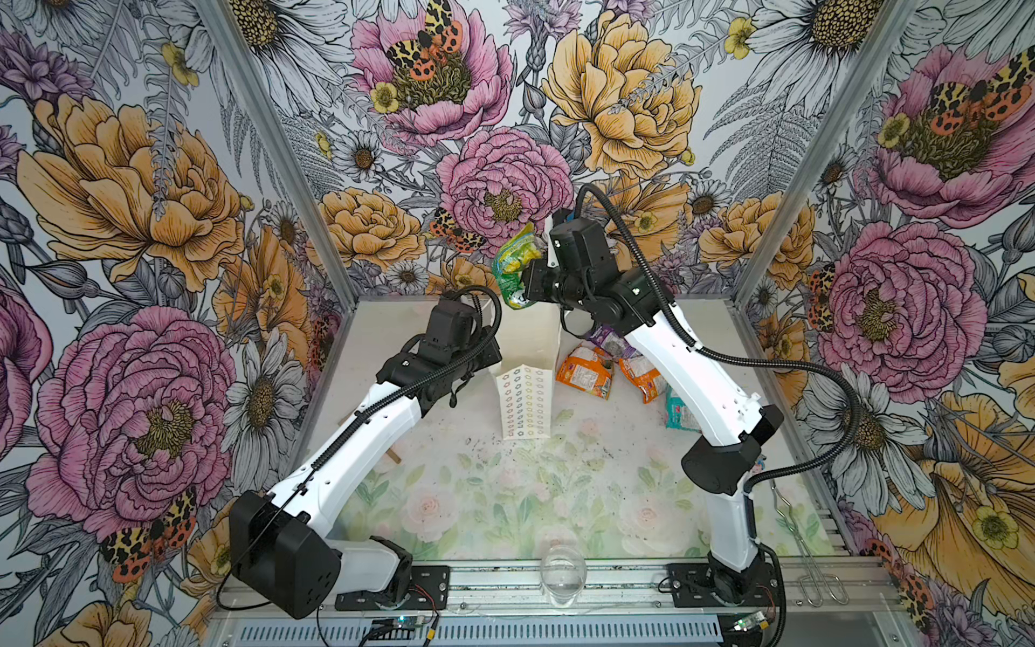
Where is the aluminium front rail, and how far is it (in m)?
(806, 583), 0.772 m
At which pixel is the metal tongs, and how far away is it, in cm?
(810, 586), 76.4 cm
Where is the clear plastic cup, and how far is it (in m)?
(564, 570), 0.786 m
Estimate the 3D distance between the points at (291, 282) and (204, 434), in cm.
40.0
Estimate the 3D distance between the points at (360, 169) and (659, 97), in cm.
68.6
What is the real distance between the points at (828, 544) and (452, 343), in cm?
83.7
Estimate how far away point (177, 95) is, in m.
0.66
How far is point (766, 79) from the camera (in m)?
0.83
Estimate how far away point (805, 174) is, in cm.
95.2
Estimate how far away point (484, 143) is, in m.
0.92
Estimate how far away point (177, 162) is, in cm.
65.8
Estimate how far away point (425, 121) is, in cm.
88.8
